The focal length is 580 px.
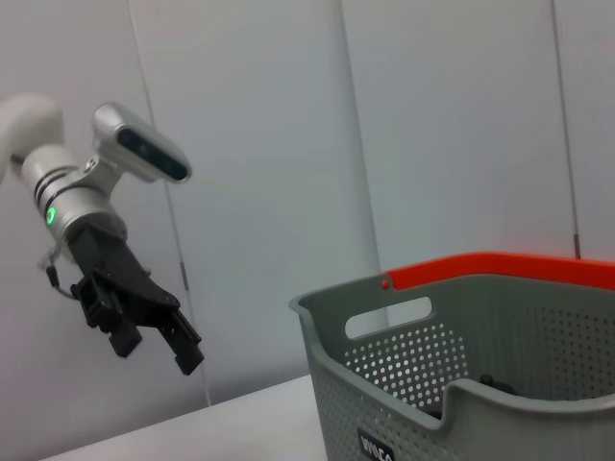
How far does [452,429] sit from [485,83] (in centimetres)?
40.7

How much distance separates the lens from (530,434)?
0.302 m

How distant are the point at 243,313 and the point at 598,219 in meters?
0.528

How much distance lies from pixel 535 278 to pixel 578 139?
5.83 inches

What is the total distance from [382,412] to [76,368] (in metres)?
0.543

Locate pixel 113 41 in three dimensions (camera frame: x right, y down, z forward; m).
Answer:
(-0.268, -0.256, 0.788)

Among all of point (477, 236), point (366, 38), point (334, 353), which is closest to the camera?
point (334, 353)

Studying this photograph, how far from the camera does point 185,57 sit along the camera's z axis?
0.821 metres

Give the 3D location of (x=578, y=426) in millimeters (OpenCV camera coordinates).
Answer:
(131, 96, 291)

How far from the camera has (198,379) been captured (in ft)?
2.864

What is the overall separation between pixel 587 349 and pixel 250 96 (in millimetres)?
559

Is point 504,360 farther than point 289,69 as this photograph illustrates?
No

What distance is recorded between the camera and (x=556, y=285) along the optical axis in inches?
22.77

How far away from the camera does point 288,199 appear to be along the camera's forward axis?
0.895m

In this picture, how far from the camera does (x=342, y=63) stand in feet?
2.940

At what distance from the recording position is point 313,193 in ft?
2.978

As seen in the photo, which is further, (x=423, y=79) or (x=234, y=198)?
(x=234, y=198)

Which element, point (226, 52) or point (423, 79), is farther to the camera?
point (226, 52)

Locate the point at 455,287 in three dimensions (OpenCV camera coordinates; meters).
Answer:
(0.159, 0.062, 0.658)

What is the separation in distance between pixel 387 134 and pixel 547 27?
0.304m

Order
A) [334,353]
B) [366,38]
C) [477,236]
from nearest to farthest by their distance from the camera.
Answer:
[334,353]
[477,236]
[366,38]

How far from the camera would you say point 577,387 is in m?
0.573

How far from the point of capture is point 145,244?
830 millimetres
